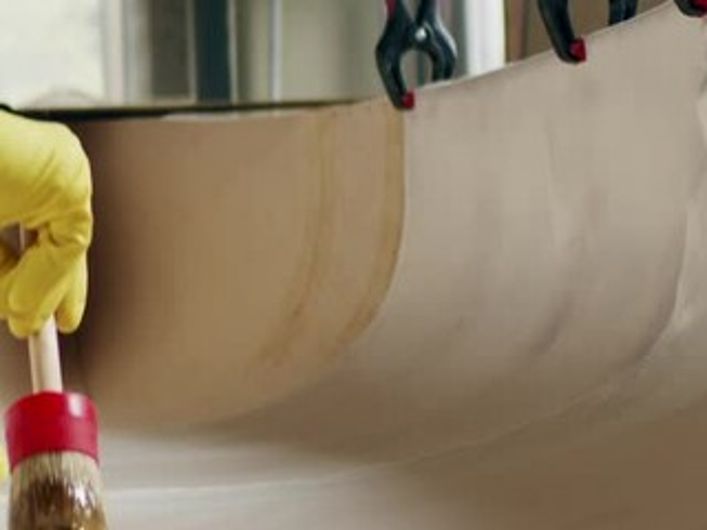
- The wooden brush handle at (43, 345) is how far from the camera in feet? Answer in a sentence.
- I'd estimate 6.0 ft.
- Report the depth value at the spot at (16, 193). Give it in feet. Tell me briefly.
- Roughly 5.7 ft from the viewpoint.
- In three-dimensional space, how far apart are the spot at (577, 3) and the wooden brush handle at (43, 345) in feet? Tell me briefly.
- Looks like 2.7 ft.
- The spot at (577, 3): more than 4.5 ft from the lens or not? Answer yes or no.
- Yes.
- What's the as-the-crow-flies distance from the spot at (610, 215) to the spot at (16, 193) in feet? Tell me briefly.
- Best guess: 2.8 ft.
